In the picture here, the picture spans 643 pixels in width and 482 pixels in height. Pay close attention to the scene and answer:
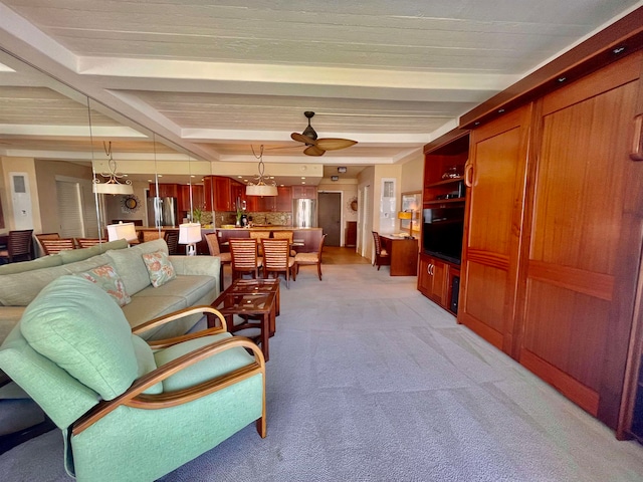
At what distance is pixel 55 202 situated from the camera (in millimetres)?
2797

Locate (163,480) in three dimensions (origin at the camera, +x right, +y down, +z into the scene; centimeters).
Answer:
(-79, 119, 124)

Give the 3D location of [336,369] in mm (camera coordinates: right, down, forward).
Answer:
(123, 1079, 2092)

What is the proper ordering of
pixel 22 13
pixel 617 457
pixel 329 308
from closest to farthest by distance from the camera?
pixel 617 457 < pixel 22 13 < pixel 329 308

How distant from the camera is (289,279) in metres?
4.86

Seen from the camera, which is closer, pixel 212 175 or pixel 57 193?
pixel 57 193

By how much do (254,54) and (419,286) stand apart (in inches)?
146

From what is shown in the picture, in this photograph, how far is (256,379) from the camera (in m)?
1.37

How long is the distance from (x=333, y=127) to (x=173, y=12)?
2519 mm

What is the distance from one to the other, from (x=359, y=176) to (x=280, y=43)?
22.3 feet

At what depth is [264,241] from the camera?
4113 millimetres

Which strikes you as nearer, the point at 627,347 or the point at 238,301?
the point at 627,347

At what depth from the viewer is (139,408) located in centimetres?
106

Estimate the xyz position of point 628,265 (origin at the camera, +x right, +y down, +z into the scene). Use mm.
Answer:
(1749, 140, 1415)

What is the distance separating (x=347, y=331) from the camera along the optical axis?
2742 millimetres

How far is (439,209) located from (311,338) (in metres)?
2.57

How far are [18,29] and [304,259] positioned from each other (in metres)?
4.00

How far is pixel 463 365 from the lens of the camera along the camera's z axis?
2160mm

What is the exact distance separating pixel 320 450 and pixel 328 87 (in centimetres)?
277

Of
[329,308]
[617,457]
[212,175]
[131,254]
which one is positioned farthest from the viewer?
[212,175]

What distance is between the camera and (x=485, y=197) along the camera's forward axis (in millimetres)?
2541

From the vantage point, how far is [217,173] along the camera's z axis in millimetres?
6129

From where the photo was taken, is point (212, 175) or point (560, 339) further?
point (212, 175)
